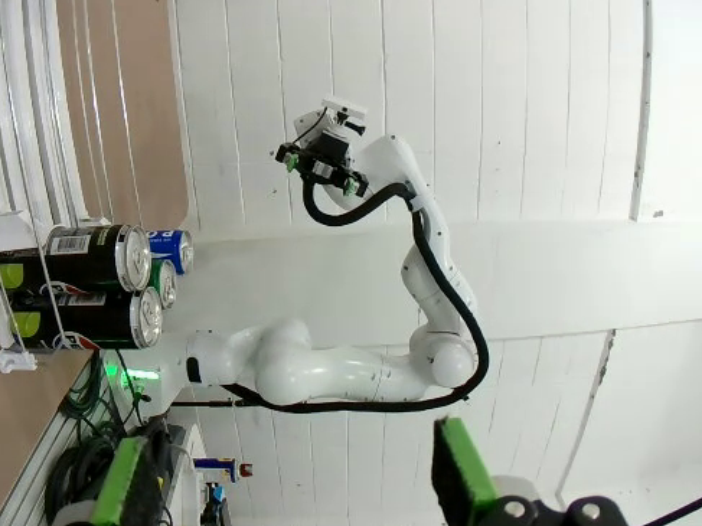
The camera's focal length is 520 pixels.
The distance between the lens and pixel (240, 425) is 97.4 in.
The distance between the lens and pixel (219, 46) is 70.3 in.
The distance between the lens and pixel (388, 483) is 106.6 in.
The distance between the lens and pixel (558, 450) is 108.6 in.
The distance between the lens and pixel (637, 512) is 110.0 in.
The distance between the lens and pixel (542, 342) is 94.4 in.
